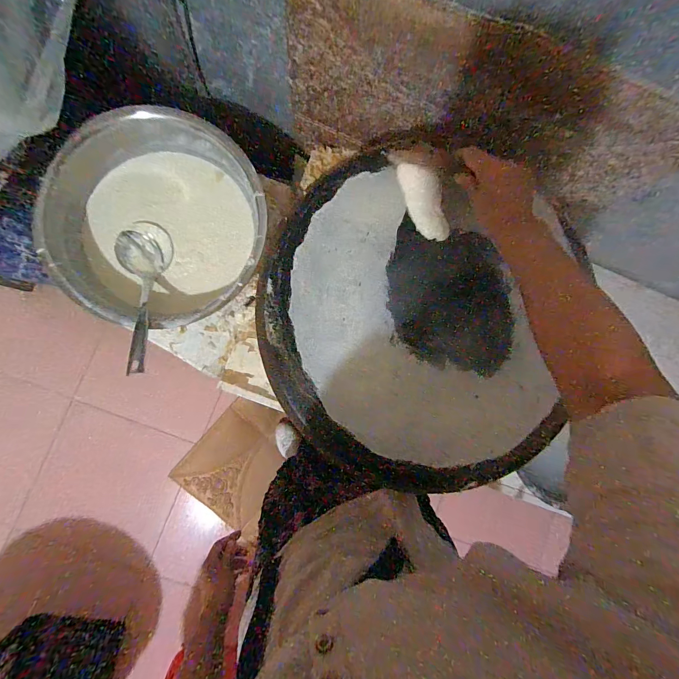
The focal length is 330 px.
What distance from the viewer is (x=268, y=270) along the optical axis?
1.570 feet

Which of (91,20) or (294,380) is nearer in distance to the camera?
(294,380)

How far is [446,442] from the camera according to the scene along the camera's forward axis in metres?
0.490

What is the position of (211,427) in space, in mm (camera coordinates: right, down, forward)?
(-468, 321, 1207)

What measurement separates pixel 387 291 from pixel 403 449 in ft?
0.767

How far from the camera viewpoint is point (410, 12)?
0.441 meters

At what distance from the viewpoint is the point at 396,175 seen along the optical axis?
0.498 meters

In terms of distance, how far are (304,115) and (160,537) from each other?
53.74 inches

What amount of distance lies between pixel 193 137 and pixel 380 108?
366mm

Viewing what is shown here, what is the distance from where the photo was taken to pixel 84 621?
41.05 inches

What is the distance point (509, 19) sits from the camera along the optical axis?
0.418m

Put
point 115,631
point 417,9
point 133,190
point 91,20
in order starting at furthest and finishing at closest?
point 115,631 → point 133,190 → point 91,20 → point 417,9

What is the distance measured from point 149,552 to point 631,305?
63.96 inches

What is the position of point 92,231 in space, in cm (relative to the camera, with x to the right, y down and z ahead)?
(-48.3, -21.1, 64.7)

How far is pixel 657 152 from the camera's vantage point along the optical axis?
502 millimetres

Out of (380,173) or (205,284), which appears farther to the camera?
(205,284)

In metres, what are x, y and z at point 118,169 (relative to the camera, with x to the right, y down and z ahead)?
(-0.433, -0.334, 0.648)

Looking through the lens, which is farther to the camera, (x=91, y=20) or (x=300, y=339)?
(x=91, y=20)

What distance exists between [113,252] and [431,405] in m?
0.667

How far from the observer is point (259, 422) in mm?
1195

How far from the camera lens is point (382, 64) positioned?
1.725 ft

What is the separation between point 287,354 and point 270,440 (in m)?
0.815

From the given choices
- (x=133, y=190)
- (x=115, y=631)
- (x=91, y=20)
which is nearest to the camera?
(x=91, y=20)
